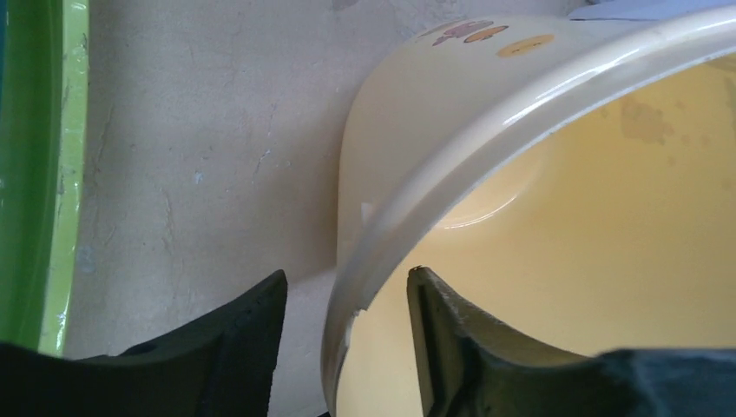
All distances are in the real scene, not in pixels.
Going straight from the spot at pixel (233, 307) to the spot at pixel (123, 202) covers 18.4 cm.
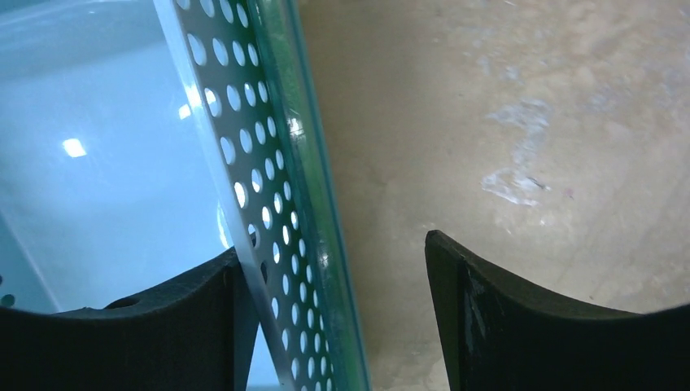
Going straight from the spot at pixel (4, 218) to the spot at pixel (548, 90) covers 32.6 cm.
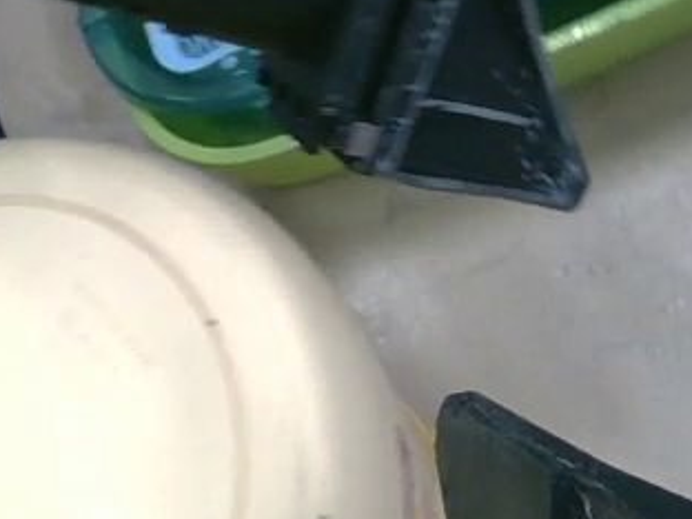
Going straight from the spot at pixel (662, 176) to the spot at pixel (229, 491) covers 33.7 cm.
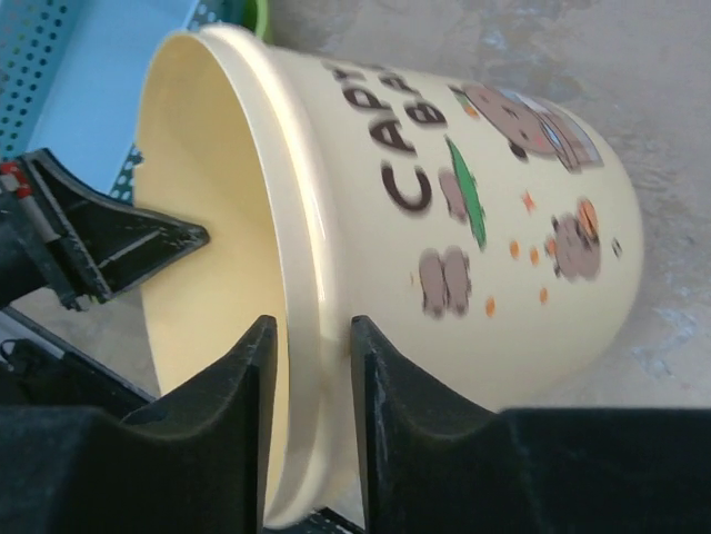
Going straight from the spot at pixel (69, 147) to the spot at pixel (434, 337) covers 52.3 cm.
